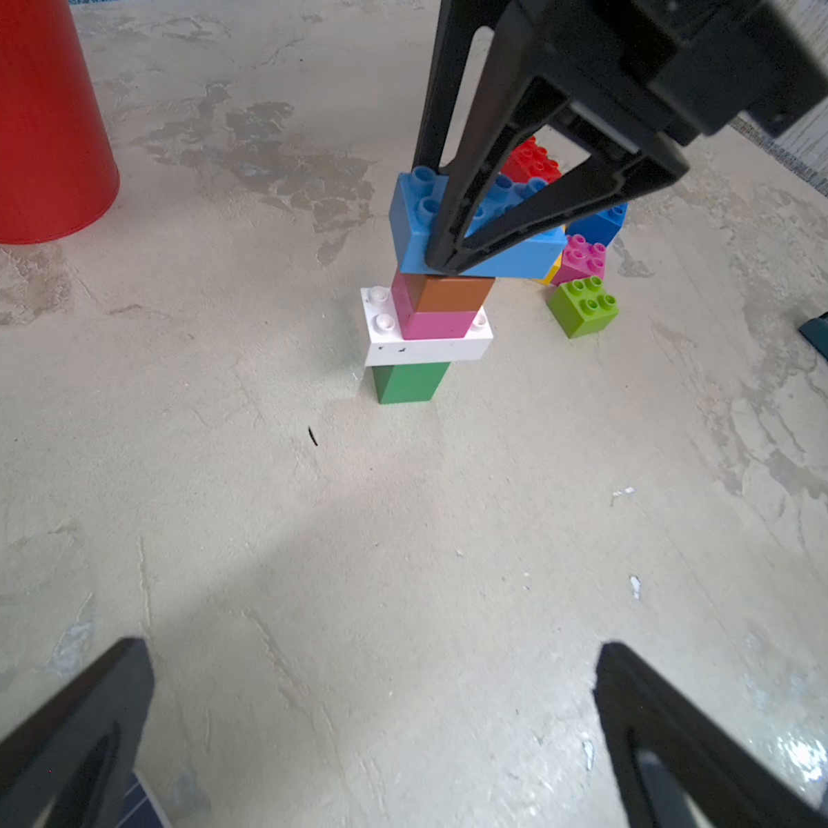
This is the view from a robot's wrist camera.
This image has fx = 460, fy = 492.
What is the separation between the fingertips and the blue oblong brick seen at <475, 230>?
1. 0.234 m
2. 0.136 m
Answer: 2
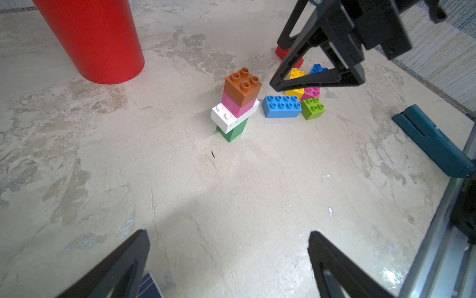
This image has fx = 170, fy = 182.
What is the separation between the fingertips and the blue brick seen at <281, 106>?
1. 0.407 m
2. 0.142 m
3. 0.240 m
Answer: 3
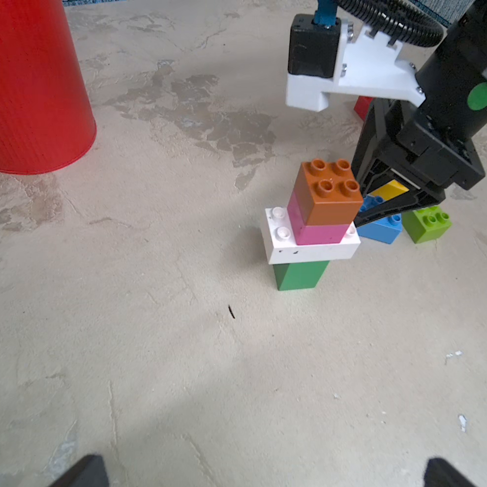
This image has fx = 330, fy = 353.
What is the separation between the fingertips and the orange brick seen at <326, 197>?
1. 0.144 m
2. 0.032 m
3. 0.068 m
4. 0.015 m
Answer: 1
